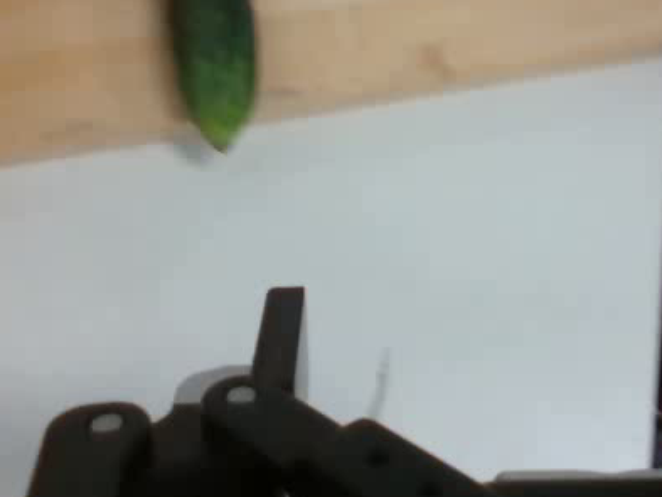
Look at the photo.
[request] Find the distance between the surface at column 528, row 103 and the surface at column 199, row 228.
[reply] 0.168 m.
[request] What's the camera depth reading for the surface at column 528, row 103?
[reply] 0.488 m.
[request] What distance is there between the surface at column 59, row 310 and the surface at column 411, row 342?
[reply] 0.157 m.
